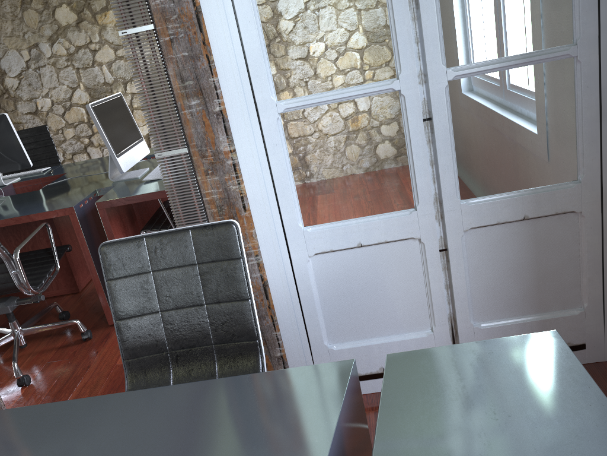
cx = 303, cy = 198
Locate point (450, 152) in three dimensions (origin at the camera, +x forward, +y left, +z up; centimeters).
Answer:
(174, -49, 15)

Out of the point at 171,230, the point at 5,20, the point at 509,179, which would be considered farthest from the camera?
the point at 5,20

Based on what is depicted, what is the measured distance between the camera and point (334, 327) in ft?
6.53

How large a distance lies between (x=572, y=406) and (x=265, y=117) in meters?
1.17

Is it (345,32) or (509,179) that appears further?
(509,179)

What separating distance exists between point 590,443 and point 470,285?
1.04 m

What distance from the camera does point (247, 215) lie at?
1.83m

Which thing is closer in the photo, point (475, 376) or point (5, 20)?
point (475, 376)

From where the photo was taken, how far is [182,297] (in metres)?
1.55

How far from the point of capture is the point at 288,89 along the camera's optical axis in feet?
5.59

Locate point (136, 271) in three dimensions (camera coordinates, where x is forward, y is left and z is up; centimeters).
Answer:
(155, 49, -22)

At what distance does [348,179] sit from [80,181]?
7.19 feet

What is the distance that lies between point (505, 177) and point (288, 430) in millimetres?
1147

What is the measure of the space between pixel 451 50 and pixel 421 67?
11cm

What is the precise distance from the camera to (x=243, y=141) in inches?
68.9

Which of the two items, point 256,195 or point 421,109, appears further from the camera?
point 256,195

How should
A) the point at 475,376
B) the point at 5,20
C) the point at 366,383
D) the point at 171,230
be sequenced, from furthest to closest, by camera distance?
the point at 5,20, the point at 366,383, the point at 171,230, the point at 475,376

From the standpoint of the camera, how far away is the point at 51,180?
3.74 m

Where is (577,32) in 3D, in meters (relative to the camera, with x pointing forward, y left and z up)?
(1.61, -0.84, 0.51)

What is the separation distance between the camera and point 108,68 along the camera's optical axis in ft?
15.2

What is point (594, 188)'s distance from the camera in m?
1.76

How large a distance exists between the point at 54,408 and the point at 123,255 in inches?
17.4

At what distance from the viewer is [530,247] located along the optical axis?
1.86 metres
